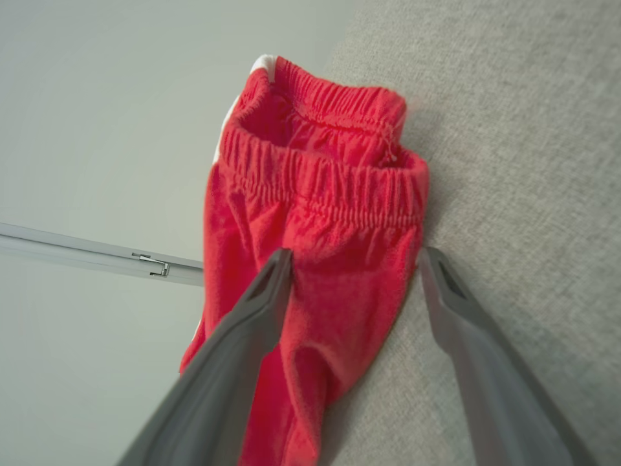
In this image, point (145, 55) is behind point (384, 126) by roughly 16 in.
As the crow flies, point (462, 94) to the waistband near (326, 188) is 2 in.
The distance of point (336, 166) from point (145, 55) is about 22 in.
